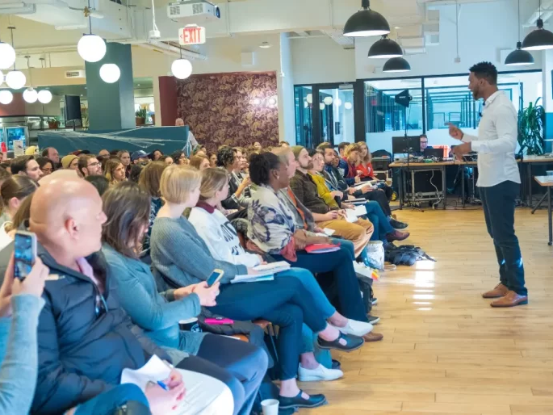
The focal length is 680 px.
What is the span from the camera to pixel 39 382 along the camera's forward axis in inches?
73.9

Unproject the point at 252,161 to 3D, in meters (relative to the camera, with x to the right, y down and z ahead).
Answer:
(-0.16, -0.30, 4.42)

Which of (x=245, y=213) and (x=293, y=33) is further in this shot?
(x=293, y=33)

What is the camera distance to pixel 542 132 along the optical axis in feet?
41.3

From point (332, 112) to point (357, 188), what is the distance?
28.4 feet

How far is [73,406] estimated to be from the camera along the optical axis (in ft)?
6.36

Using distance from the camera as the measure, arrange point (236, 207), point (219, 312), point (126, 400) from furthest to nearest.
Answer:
point (236, 207) → point (219, 312) → point (126, 400)

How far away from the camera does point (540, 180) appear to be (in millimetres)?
7054

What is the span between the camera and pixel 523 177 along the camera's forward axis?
11.5 meters

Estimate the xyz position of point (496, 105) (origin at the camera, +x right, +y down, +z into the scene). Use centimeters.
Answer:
(160, -75, 495)

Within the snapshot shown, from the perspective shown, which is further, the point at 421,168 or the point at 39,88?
the point at 39,88

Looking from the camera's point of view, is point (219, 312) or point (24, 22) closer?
point (219, 312)

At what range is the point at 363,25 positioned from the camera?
707 centimetres

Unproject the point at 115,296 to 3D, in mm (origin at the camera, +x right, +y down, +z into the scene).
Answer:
(-536, 296, 2268)

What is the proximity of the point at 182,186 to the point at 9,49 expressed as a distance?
605 centimetres

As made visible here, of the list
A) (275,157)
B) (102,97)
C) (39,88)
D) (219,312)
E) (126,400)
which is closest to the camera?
(126,400)

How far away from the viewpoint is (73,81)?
53.8 feet

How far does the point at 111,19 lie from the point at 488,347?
7.66m

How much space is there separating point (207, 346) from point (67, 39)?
11.0 metres

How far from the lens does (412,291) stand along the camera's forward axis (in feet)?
18.8

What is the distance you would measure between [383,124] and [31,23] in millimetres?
7530

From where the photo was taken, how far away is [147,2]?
35.5 feet

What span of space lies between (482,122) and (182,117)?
10873mm
